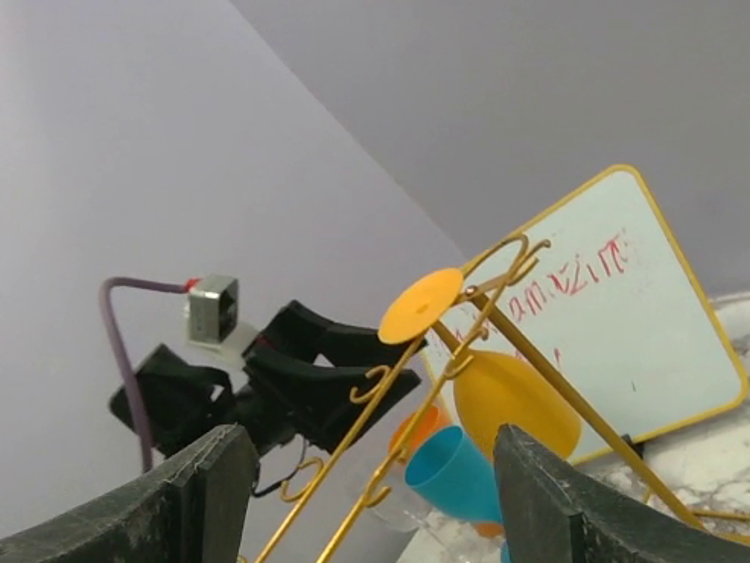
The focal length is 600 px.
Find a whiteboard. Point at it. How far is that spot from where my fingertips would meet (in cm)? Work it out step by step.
Where the fingertips would meet: at (369, 441), depth: about 14.9 cm
Whiteboard: at (612, 305), depth: about 64.8 cm
Forward = object depth - fingertip depth = 64.8 - 14.9 = 49.9 cm
Right of the fingertips: about 24.5 cm
Down from the fingertips: about -8.3 cm
Total distance = sqrt(forward^2 + right^2 + down^2) = sqrt(49.9^2 + 24.5^2 + (-8.3)^2) = 56.2 cm
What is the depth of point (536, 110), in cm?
70.9
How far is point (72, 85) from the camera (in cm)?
75.3
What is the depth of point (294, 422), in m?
0.436
